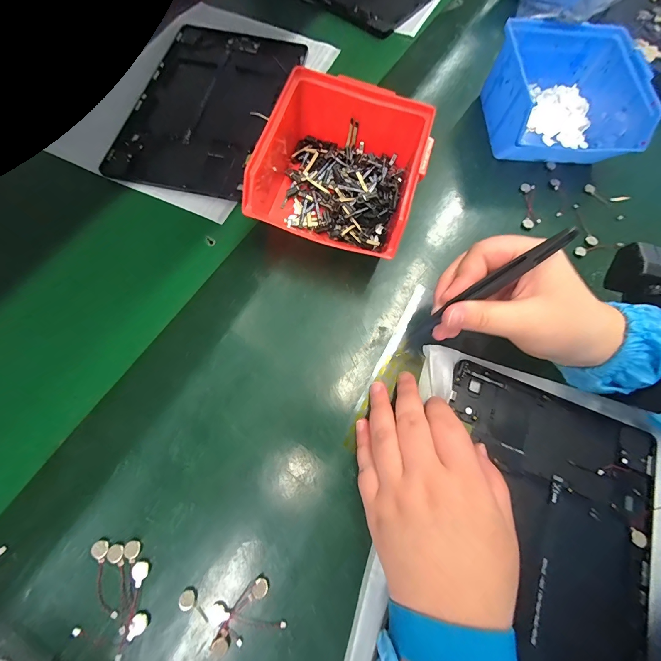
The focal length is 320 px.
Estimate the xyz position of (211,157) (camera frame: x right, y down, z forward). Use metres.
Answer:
(-0.119, -0.174, 0.321)

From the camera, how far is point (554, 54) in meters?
0.327

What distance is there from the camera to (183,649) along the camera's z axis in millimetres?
191

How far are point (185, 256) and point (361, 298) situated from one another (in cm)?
16.2

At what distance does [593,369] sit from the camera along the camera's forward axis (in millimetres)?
218

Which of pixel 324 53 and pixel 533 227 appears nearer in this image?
pixel 533 227

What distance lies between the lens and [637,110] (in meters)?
0.291

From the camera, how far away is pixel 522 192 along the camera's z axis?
0.320 meters

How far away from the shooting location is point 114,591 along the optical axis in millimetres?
198

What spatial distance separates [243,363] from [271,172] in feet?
0.568

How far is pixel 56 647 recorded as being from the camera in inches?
7.28

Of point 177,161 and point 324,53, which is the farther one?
point 324,53

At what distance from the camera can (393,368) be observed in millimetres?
255

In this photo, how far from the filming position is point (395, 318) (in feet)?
0.878

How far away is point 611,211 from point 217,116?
413 millimetres

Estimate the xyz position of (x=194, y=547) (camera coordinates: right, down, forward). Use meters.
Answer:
(-0.088, 0.141, 0.208)

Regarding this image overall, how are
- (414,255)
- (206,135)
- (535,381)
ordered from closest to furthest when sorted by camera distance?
1. (535,381)
2. (414,255)
3. (206,135)

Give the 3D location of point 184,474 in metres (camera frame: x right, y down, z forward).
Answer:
(-0.099, 0.098, 0.216)

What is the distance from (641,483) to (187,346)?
0.344 meters

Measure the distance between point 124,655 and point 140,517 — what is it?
7.0cm

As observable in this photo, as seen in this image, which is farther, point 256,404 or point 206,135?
point 206,135

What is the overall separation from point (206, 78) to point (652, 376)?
0.483 m

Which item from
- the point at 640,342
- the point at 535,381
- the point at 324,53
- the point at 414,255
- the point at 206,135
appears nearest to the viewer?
the point at 640,342
